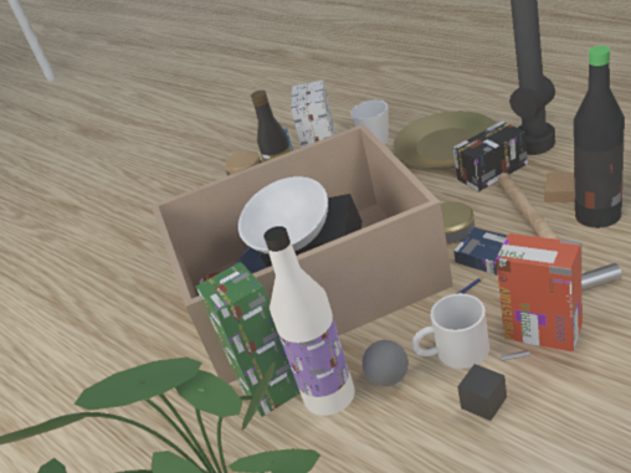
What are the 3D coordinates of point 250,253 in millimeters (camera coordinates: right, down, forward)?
(-116, 31, 1335)

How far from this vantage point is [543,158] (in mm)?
1430

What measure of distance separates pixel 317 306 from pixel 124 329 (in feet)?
1.636

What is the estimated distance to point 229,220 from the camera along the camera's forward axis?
4.400 ft

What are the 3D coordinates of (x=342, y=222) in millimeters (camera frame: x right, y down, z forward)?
(43, -22, 1200)

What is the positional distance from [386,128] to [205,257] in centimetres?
49.5

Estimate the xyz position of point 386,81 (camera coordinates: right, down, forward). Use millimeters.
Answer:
(175, -380, 1839)

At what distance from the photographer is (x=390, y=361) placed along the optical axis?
3.374 ft

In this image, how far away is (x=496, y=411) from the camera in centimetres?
98.5

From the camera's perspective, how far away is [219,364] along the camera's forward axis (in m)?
1.122

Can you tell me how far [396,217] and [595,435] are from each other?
0.403 metres

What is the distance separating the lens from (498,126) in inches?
55.78

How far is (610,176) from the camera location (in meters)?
1.173

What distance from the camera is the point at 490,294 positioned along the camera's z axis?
3.834 feet

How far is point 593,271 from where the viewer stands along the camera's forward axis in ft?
3.672
